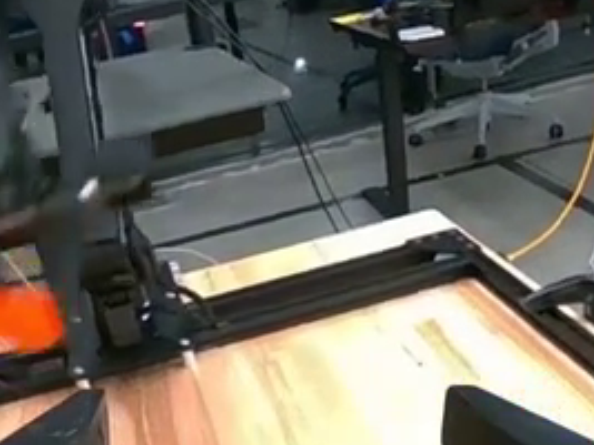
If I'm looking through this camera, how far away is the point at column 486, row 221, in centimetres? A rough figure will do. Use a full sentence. The depth of the point at column 486, row 221 is 289 centimetres.
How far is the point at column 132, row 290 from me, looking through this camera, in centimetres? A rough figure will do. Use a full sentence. The point at column 132, row 290 is at a depth of 68 centimetres.
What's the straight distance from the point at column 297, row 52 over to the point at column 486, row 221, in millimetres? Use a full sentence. The segment joining the point at column 297, row 52 and the point at column 486, row 221 has a length of 1458 millimetres.
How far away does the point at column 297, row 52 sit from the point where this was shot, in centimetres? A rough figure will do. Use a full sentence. The depth of the point at column 297, row 52 is 381 centimetres.
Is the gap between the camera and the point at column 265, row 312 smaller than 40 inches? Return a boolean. True
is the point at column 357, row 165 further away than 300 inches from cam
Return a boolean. False
